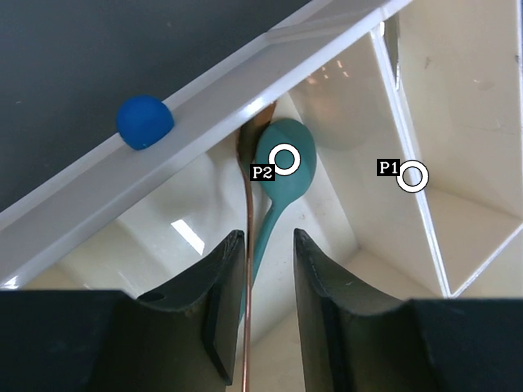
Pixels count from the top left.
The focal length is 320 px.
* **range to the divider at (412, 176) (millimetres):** 134
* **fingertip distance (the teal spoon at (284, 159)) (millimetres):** 43
